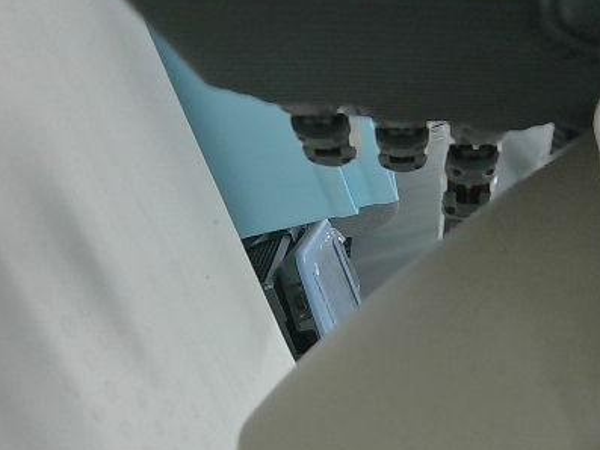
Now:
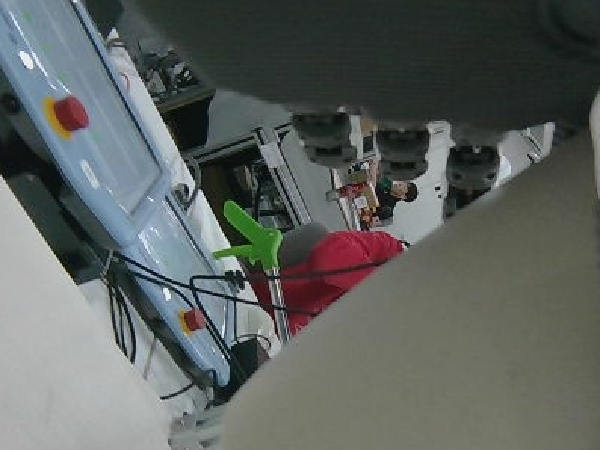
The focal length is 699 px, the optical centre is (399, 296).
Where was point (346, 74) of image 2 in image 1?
on the gripper
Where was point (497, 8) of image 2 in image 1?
on the gripper
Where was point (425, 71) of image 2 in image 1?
on the gripper
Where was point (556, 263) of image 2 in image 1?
moved
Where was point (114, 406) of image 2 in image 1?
out of view
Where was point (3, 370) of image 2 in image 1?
out of view
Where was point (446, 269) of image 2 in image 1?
moved
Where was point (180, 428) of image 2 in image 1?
out of view
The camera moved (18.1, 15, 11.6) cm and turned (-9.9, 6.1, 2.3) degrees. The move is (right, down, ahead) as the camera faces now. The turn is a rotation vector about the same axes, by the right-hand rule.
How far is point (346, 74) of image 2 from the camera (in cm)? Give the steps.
Match in image 1: it moves with the camera, so can't triangulate
Estimated depth: about 8.5 cm
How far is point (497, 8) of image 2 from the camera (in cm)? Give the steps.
Match in image 1: it moves with the camera, so can't triangulate
Estimated depth: about 7.5 cm
